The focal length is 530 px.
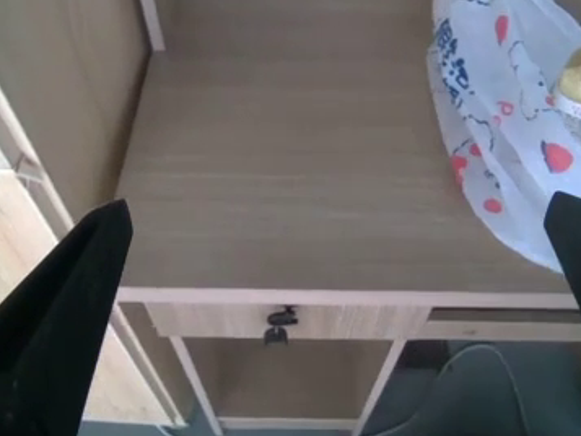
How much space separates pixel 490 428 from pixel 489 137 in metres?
0.73

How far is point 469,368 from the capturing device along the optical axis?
1054 millimetres

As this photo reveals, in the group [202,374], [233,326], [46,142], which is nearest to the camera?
[46,142]

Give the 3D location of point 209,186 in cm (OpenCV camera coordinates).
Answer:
(-7.4, -2.7, 49.2)

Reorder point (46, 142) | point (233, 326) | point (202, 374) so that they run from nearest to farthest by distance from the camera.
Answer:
1. point (46, 142)
2. point (233, 326)
3. point (202, 374)

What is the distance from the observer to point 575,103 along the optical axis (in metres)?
0.41

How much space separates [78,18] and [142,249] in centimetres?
19.2

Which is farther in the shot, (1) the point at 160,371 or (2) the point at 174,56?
(1) the point at 160,371

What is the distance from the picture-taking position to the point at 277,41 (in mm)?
617

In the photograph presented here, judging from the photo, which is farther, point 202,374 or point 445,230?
point 202,374

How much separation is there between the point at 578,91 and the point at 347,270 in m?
0.22

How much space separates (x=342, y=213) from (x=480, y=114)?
0.467 feet

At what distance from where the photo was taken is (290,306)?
0.47 meters

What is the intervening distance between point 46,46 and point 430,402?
893 millimetres

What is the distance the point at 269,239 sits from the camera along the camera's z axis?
0.46 metres

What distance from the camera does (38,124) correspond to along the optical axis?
0.38 metres

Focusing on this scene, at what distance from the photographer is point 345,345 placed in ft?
3.19

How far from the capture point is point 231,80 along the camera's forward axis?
577 millimetres

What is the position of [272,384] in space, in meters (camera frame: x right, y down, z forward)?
(-0.033, 0.288, 0.925)

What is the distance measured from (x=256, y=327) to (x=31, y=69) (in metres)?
0.28

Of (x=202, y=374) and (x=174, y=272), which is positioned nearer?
(x=174, y=272)

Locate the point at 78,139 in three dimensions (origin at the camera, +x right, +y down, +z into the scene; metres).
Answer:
(-0.177, -0.065, 0.454)

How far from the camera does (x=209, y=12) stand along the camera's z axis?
2.125ft
